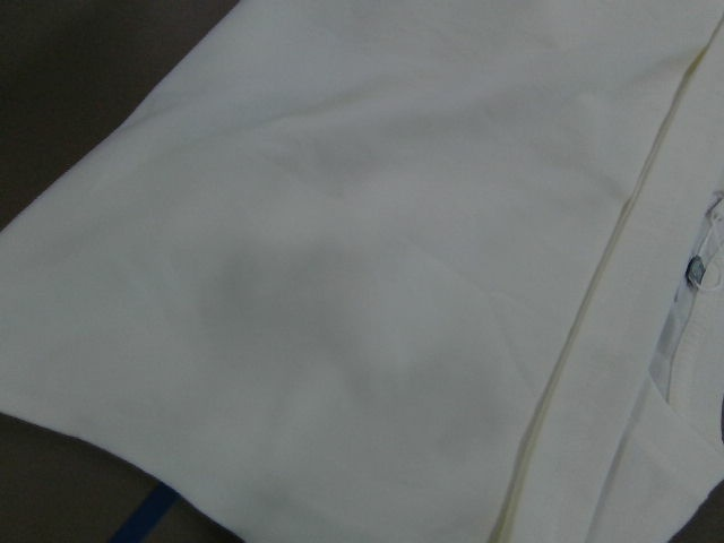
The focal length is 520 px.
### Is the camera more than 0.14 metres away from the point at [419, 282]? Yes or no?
yes

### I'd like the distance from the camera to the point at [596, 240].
27.5 centimetres

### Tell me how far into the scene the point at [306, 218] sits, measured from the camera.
24.7 centimetres

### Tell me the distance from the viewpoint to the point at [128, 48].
27.0 centimetres

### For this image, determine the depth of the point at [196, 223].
23.9 centimetres

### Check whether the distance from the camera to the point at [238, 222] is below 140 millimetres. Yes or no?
no

